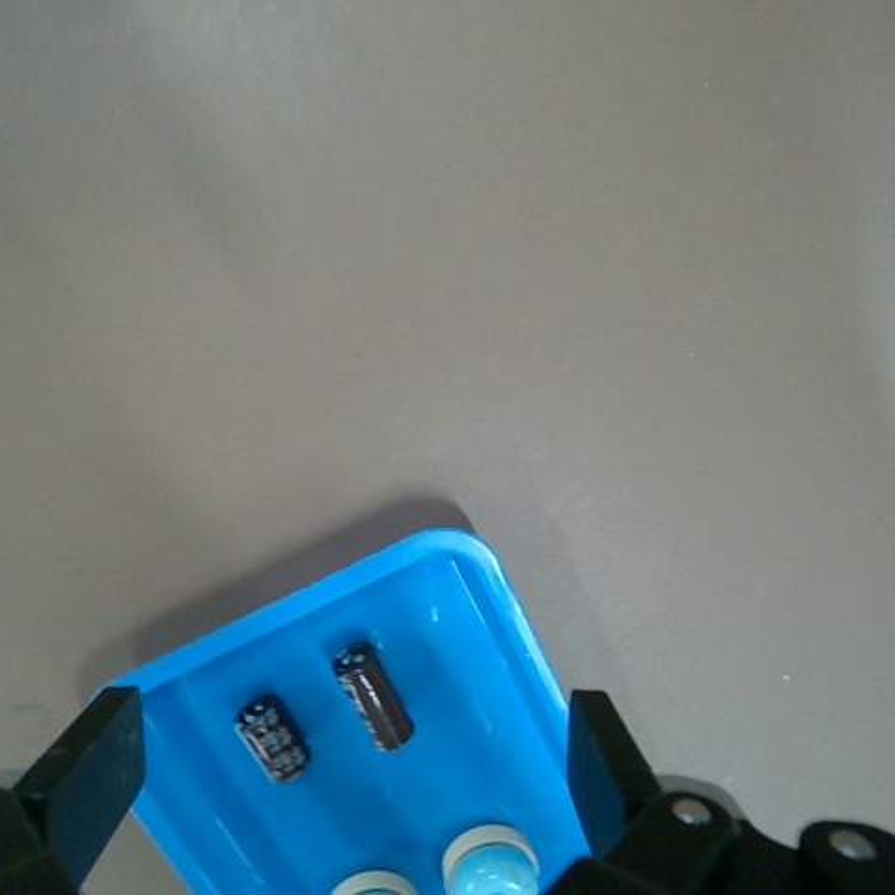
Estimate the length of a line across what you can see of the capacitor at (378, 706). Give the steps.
Real size ~ 6.5 cm
Edge pixels: (349, 650), (399, 746)
Size in pixels = sqrt((399 - 349)**2 + (746 - 650)**2) = 108 px
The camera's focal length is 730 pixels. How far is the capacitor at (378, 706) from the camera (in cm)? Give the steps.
Distance from the camera = focal length * real size / size in pixels = 730 * 6.5 / 108 = 43.9 cm
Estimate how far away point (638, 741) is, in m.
0.491
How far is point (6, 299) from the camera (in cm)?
38.3
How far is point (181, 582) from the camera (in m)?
0.432
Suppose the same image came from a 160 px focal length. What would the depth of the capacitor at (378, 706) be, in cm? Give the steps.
Distance from the camera = focal length * real size / size in pixels = 160 * 6.5 / 108 = 9.6 cm
